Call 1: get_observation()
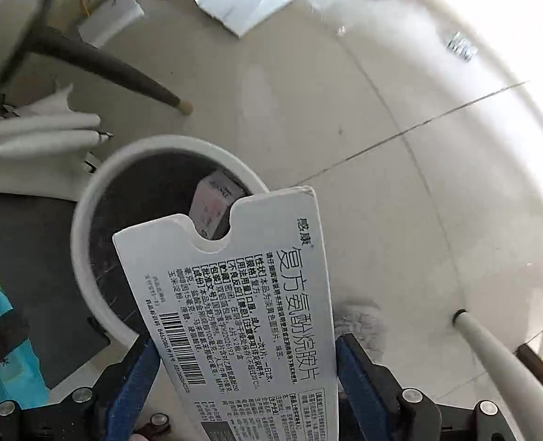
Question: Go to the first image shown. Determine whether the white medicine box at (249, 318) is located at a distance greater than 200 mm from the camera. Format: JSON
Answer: {"estimate": false}

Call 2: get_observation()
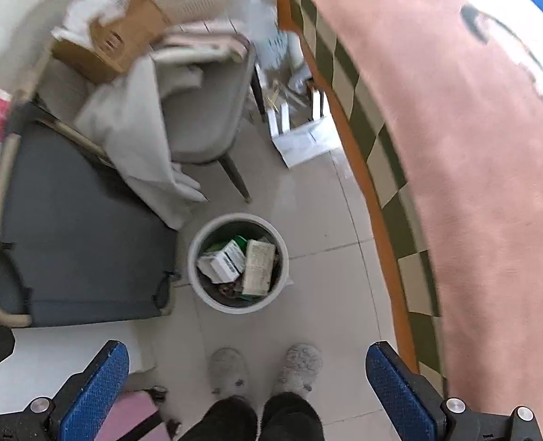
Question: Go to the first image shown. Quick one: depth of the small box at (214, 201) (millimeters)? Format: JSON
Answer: {"estimate_mm": 315}

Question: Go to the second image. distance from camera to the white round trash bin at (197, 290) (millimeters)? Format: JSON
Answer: {"estimate_mm": 667}

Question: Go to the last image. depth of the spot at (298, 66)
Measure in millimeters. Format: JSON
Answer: {"estimate_mm": 917}

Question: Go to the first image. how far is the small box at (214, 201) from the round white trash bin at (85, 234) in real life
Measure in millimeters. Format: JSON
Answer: {"estimate_mm": 154}

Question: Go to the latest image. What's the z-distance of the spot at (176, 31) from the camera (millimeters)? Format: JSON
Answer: {"estimate_mm": 541}

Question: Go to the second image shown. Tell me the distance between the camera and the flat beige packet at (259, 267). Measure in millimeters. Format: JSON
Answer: {"estimate_mm": 696}

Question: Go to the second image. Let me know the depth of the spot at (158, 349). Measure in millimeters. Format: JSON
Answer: {"estimate_mm": 880}

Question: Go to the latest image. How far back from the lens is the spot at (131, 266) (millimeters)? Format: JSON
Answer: {"estimate_mm": 704}

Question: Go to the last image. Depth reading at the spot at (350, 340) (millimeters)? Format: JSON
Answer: {"estimate_mm": 835}

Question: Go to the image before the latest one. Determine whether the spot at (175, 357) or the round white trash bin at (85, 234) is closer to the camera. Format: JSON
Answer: {"estimate": "spot at (175, 357)"}

